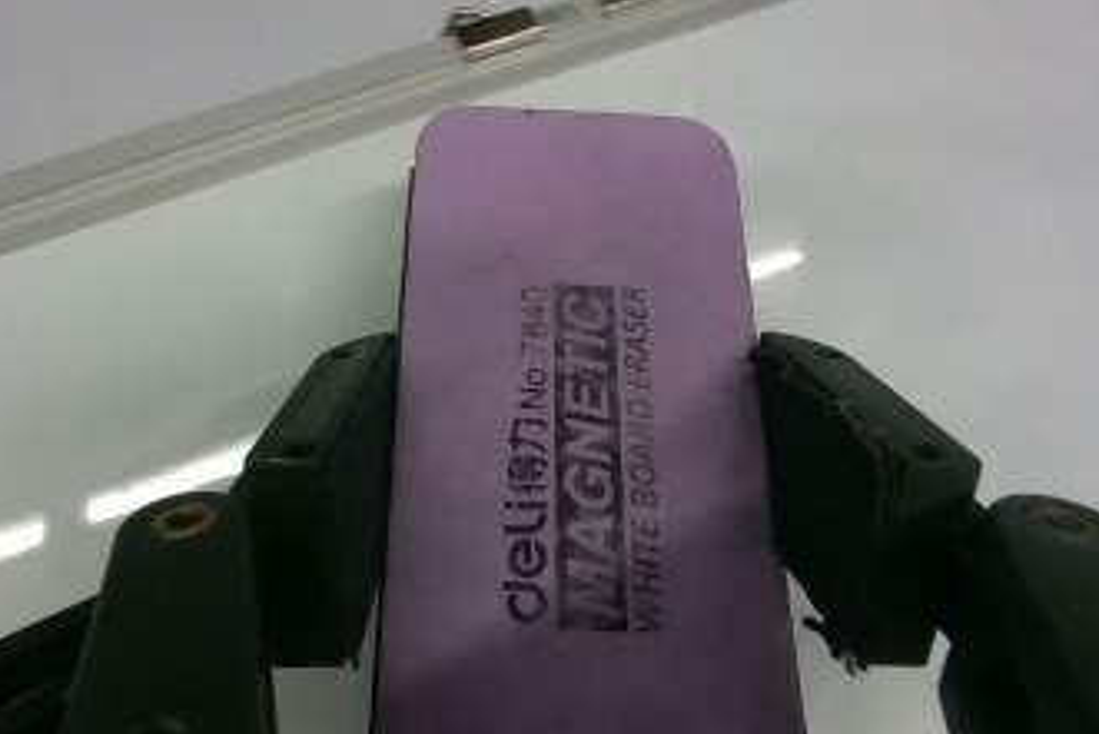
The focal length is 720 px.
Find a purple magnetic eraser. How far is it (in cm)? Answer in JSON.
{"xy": [589, 622], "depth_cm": 7.6}
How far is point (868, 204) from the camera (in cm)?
14.4
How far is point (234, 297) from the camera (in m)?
0.133
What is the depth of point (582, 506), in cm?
8.1
